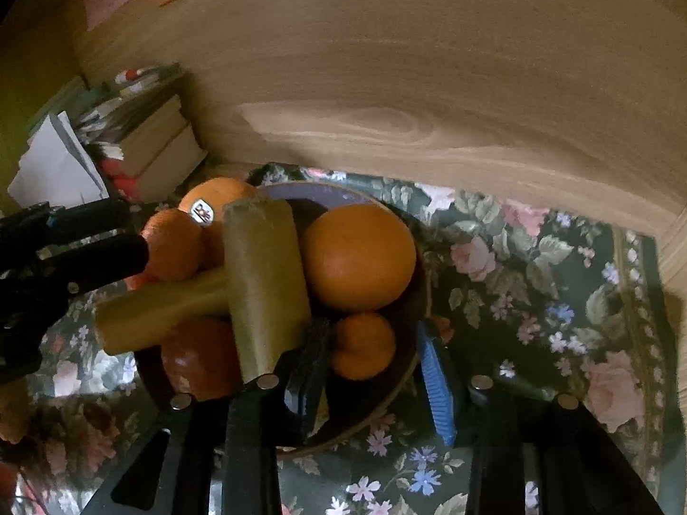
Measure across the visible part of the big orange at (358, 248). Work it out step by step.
True size ~ 5.5 cm
Edge pixels: (354, 205), (364, 311)
Size in the image = sqrt((364 - 354)**2 + (311 - 205)**2) = 106 px
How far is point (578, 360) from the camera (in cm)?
14.1
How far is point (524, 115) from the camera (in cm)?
17.2
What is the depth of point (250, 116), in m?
0.25
